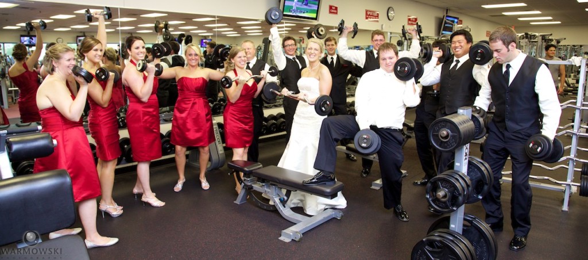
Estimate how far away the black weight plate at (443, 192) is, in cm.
191.1
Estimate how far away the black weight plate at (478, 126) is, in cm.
213.3
